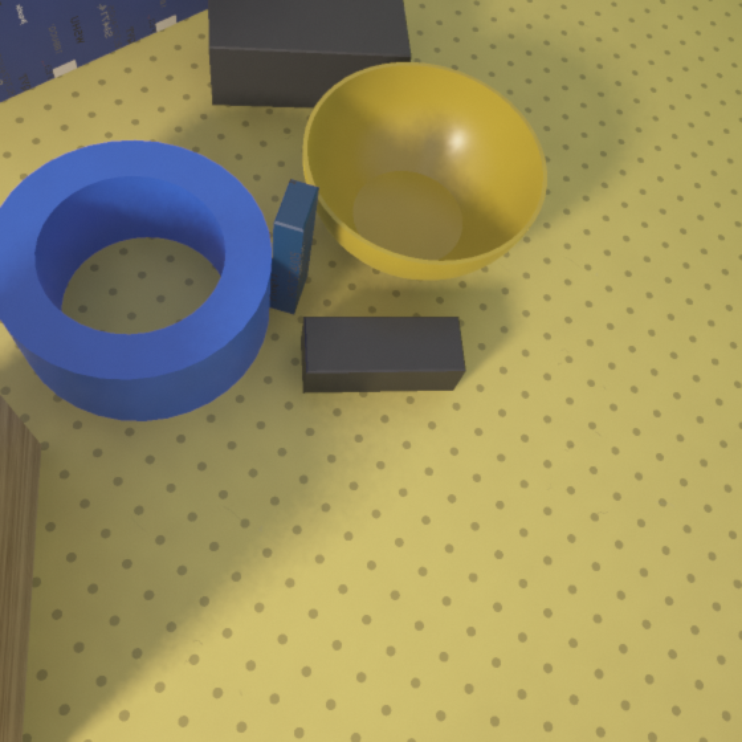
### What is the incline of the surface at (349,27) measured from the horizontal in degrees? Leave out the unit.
0

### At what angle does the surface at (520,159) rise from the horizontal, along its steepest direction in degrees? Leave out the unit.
73

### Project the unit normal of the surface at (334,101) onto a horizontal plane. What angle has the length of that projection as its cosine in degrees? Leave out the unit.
8

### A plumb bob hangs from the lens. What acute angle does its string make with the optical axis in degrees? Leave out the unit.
25

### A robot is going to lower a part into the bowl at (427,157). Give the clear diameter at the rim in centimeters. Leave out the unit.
11

